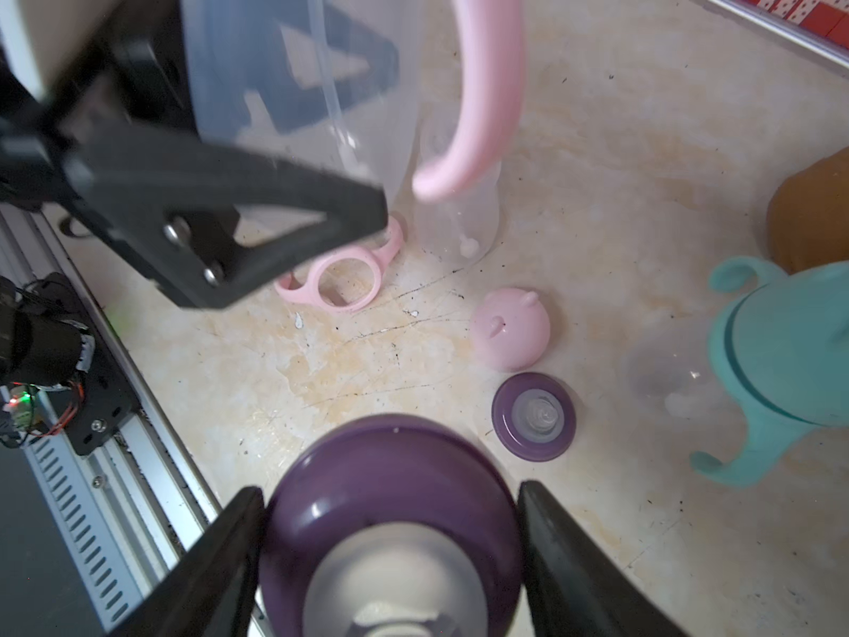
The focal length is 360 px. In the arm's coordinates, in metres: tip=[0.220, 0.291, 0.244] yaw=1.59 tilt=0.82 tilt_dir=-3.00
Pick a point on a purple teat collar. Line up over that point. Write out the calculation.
Purple teat collar: at (370, 469)
Where the gripper would land: (388, 516)
Offset right in the picture ≈ -0.002 m
Offset up in the picture ≈ 0.012 m
Picture right, in the arm's axes = (cos(yaw), sin(yaw)) = (cos(1.59), sin(1.59)) = (-0.019, 1.000)
Picture up, in the arm's axes = (-sin(yaw), cos(yaw)) = (-1.000, -0.019)
Move = offset right · picture right + offset up · picture up = -0.002 · (-0.019, 1.000) + 0.012 · (-1.000, -0.019) = (-0.012, -0.002) m
Goal = tip + move = (0.220, 0.291) + (-0.012, -0.002) = (0.208, 0.289) m
Length of the move = √((-0.012)² + (-0.002)²) = 0.012 m
Lined up already (within 0.02 m)? 0.012 < 0.02, so yes
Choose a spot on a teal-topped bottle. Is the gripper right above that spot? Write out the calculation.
Teal-topped bottle: at (799, 352)
Where the gripper would land: (388, 516)
Offset right in the picture ≈ 0.173 m
Offset up in the picture ≈ 0.056 m
Picture right, in the arm's axes = (cos(yaw), sin(yaw)) = (cos(1.59), sin(1.59)) = (-0.019, 1.000)
Picture up, in the arm's axes = (-sin(yaw), cos(yaw)) = (-1.000, -0.019)
Move = offset right · picture right + offset up · picture up = 0.173 · (-0.019, 1.000) + 0.056 · (-1.000, -0.019) = (-0.059, 0.172) m
Goal = tip + move = (0.220, 0.291) + (-0.059, 0.172) = (0.161, 0.463) m
Length of the move = √((-0.059)² + 0.172²) = 0.182 m
Lined up (within 0.02 m)? 0.182 ≥ 0.02, so no
